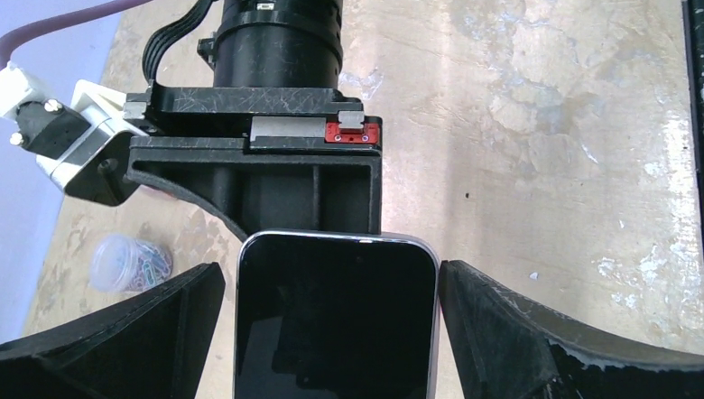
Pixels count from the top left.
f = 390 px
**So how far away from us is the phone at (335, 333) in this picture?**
0.132 meters.

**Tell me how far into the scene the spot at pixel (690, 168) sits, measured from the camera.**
0.256 meters.

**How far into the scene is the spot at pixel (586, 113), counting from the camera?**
0.293 meters.

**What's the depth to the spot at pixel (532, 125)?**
0.306 meters.

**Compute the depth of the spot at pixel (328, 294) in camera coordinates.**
0.132 meters.

